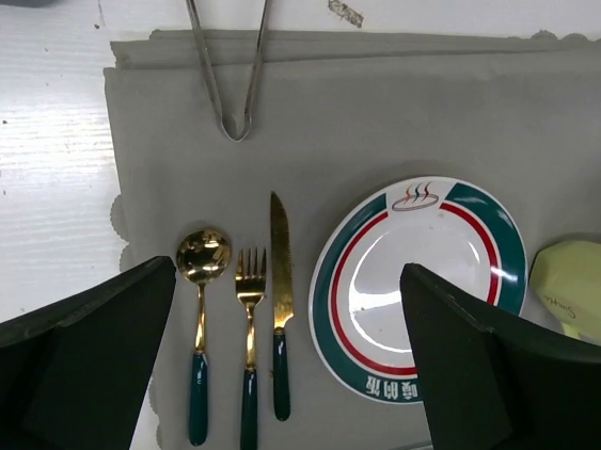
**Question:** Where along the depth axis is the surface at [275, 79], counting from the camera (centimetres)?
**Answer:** 30.6 cm

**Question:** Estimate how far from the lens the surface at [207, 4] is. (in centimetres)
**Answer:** 29.4 cm

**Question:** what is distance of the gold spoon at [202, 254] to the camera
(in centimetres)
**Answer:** 31.5 cm

